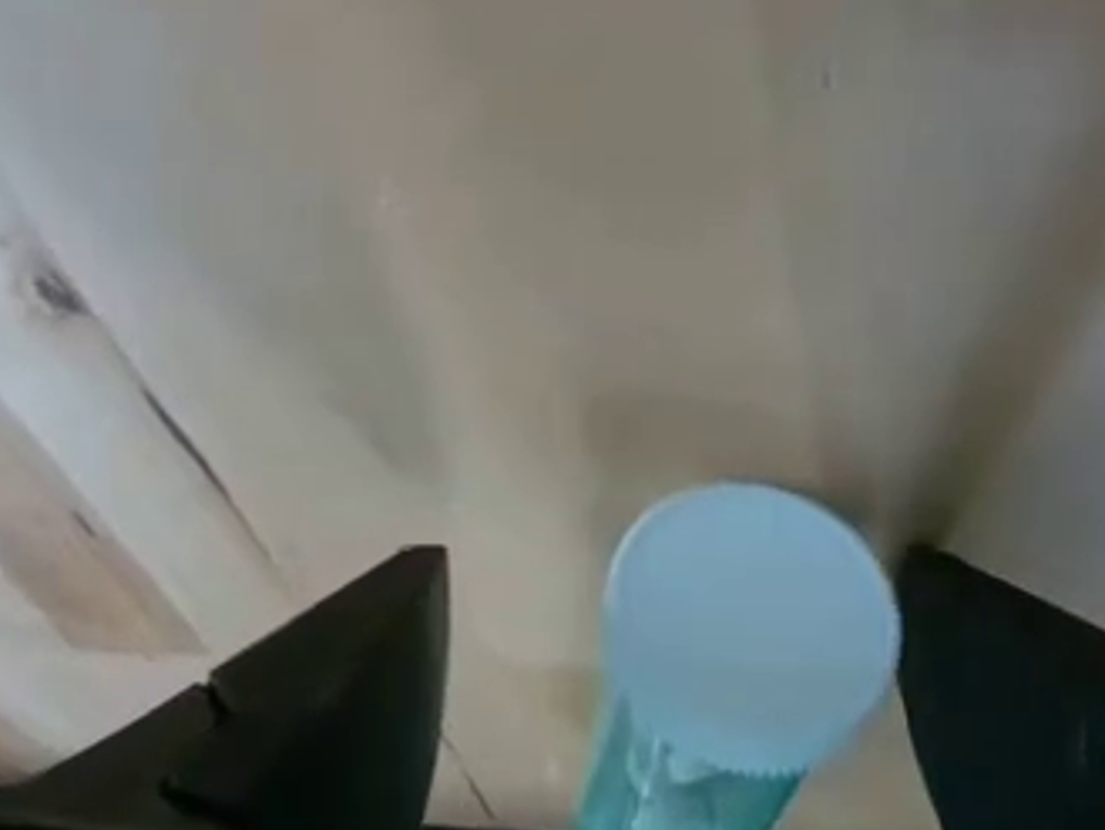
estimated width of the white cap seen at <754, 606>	2.6 centimetres
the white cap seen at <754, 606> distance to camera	9.9 centimetres
